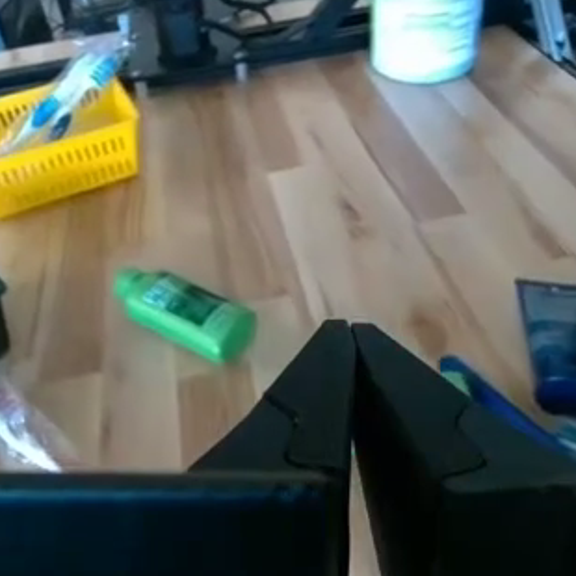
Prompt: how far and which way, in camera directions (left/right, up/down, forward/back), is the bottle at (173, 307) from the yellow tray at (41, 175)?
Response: 12.7 centimetres to the right, 9.5 centimetres down, 10.8 centimetres back

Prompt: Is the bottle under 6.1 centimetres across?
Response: Yep

